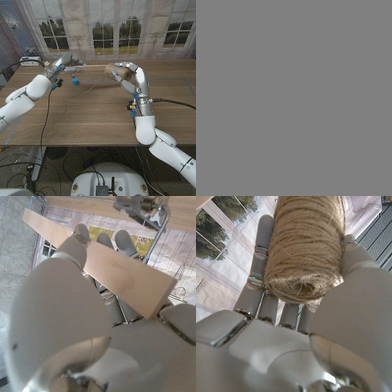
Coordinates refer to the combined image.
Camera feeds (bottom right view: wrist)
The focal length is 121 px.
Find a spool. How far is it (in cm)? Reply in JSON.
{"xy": [306, 245], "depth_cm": 8.5}
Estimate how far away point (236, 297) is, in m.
0.65
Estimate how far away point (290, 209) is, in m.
0.09
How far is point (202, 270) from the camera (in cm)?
52.3
